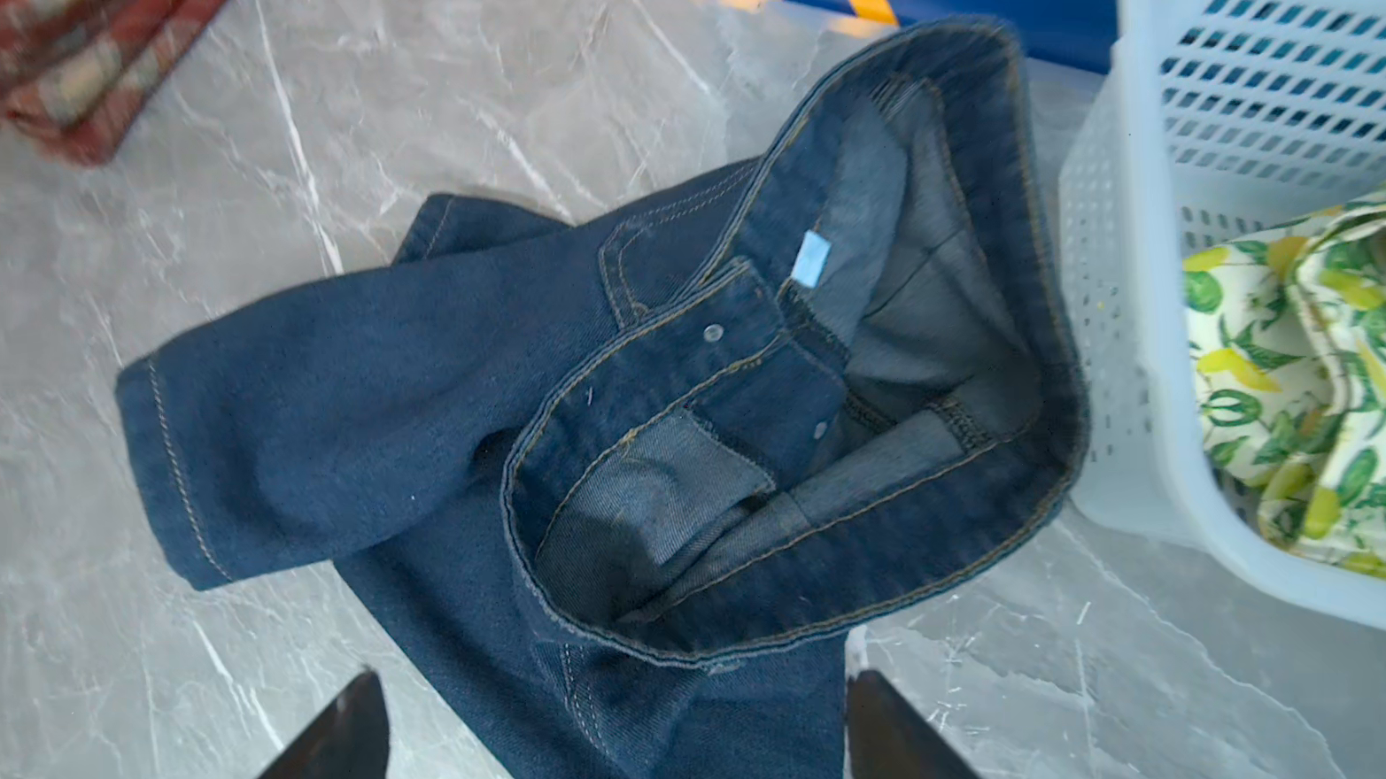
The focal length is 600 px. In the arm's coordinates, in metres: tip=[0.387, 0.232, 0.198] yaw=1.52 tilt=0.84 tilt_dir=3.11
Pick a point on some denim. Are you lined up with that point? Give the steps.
Denim: pixel (628, 458)
Spot straight below the gripper: (618, 651)
Error right in the picture ≈ 0.003 m
Error up in the picture ≈ 0.069 m
Picture right, in the arm's axes = (cos(yaw), sin(yaw)) = (cos(1.52), sin(1.52)) = (0.051, 0.999)
Picture up, in the arm's axes = (-sin(yaw), cos(yaw)) = (-0.999, 0.051)
Move = error right · picture right + error up · picture up = 0.003 · (0.051, 0.999) + 0.069 · (-0.999, 0.051) = (-0.069, 0.007) m
Target = tip + move = (0.387, 0.232) + (-0.069, 0.007) = (0.318, 0.239) m
Distance to move = √((-0.069)² + 0.007²) = 0.069 m
Lined up (within 0.02 m)? 0.069 ≥ 0.02, so no
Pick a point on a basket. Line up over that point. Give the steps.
Basket: pixel (1301, 66)
Spot straight below the gripper: (618, 651)
Error right in the picture ≈ 0.327 m
Error up in the picture ≈ 0.235 m
Picture right, in the arm's axes = (cos(yaw), sin(yaw)) = (cos(1.52), sin(1.52)) = (0.051, 0.999)
Picture up, in the arm's axes = (-sin(yaw), cos(yaw)) = (-0.999, 0.051)
Move = error right · picture right + error up · picture up = 0.327 · (0.051, 0.999) + 0.235 · (-0.999, 0.051) = (-0.218, 0.339) m
Target = tip + move = (0.387, 0.232) + (-0.218, 0.339) = (0.169, 0.571) m
Distance to move = √((-0.218)² + 0.339²) = 0.403 m
Already lined up (within 0.02 m)? 0.403 ≥ 0.02, so no
